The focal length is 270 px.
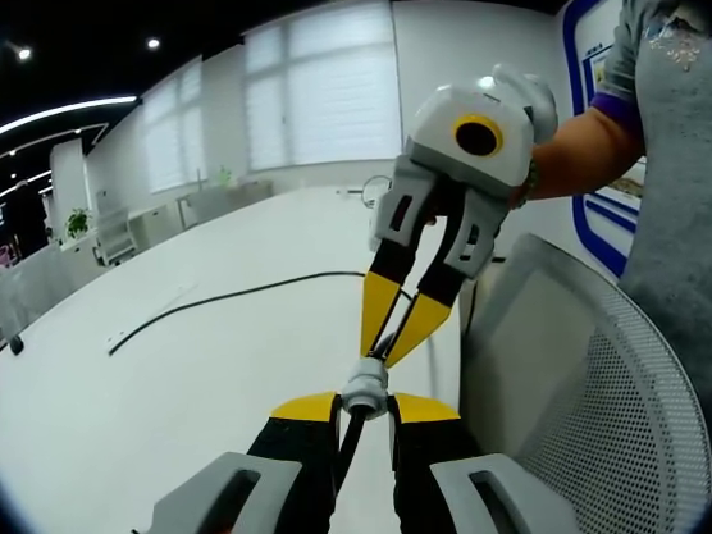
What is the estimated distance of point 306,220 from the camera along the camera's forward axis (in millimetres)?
1080

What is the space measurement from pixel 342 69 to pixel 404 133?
910 millimetres

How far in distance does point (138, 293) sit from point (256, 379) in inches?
20.77

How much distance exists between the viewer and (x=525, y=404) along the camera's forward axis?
203mm

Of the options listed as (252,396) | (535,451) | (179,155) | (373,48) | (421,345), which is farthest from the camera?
(179,155)

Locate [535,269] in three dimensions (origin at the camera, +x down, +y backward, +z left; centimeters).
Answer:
(0.2, -26.6, -20.9)

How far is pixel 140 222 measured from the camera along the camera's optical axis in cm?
254.5

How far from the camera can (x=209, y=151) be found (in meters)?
2.91

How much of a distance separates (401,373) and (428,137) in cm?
26.6

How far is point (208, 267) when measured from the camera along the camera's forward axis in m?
0.69

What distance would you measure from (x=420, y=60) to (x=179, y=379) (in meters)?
2.67

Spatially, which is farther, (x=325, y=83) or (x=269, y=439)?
(x=325, y=83)

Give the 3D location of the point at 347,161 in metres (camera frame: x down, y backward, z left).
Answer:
(-1.008, -2.470, 0.083)

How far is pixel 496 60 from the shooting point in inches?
64.14

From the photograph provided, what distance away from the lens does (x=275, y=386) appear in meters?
0.30

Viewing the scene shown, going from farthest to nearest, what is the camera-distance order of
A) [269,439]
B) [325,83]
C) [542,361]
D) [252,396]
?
[325,83], [252,396], [542,361], [269,439]

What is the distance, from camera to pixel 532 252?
10.88 inches

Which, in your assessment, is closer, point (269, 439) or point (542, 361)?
point (269, 439)

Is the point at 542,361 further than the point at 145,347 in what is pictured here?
No

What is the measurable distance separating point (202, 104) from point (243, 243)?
320.4 centimetres

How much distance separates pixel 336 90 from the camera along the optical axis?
2219mm

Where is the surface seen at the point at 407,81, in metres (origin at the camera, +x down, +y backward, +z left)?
(-1.667, -1.987, -0.450)

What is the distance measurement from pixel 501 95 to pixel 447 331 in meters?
0.33
